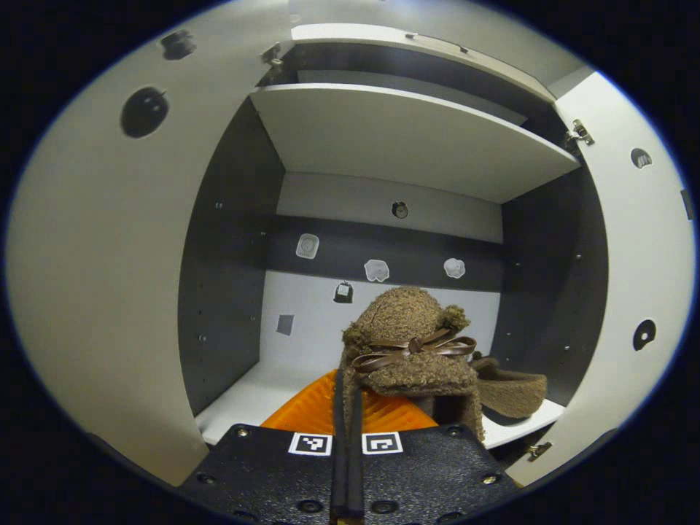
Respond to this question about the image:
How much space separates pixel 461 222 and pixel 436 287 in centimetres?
16.0

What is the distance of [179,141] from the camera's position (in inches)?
4.16

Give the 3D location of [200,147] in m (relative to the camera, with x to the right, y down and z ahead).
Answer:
(-0.115, -0.102, 0.132)

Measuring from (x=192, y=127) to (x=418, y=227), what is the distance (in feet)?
1.32

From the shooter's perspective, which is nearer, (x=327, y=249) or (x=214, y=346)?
(x=214, y=346)

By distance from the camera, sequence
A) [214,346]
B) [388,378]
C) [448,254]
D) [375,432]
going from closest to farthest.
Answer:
[375,432]
[388,378]
[214,346]
[448,254]

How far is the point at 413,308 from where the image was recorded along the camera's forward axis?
0.470 ft

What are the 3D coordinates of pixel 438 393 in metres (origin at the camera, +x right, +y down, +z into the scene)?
(0.045, 0.074, 0.094)

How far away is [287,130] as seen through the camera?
287mm

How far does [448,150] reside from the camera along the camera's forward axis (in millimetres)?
299

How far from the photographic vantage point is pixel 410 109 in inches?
8.77

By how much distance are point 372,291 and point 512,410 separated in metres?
0.32

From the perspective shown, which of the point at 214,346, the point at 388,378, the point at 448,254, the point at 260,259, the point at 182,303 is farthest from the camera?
the point at 448,254

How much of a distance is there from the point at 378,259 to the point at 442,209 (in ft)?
0.58

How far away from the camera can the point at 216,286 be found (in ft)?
0.76

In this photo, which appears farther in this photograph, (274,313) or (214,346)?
(274,313)

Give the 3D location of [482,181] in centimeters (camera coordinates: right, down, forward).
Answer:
(25.1, -17.7, 36.8)

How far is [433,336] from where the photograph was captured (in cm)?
12.2

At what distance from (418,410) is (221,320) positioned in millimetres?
246

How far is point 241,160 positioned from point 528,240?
492 millimetres

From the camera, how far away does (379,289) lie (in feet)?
1.36

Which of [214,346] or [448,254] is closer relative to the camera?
[214,346]

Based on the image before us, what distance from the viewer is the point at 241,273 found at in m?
0.30
